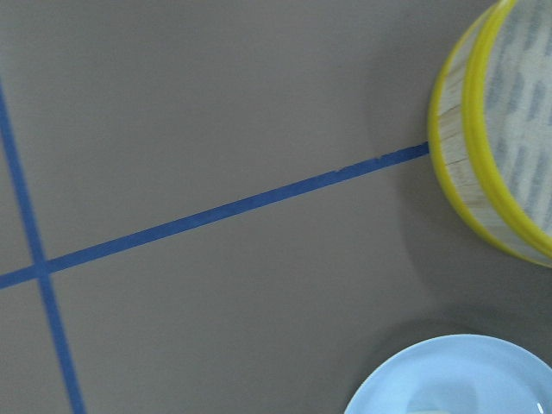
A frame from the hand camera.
What depth does the camera see point (489, 70) at in meters? No need to be exact. Leave out the unit.
Answer:
0.28
Work out how far point (297, 17) is from the camera's viewpoint. (Unit: meters) No need to be exact. Leave out the unit.
Answer:
0.31
Please determine how far apart point (360, 276) and point (3, 93) are. (Unit: meters) No need to be exact. Leave out the unit.
Answer:
0.31
In this picture, how far from the camera is point (3, 93) in meters? No need to be exact. Leave out the unit.
Answer:
0.30
Please report the distance between the lens and point (144, 194). (Unit: meters) No need to be exact. Leave out the unit.
Answer:
0.30
